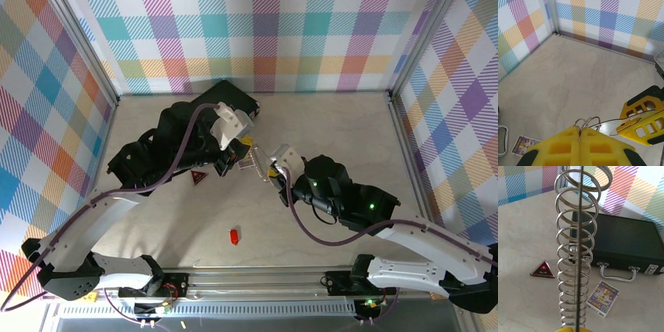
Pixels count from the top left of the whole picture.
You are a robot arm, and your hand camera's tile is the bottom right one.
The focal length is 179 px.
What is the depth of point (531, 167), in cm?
73.6
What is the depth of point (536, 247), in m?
0.567
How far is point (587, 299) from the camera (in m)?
0.467
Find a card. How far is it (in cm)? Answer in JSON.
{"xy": [603, 295], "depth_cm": 46.4}
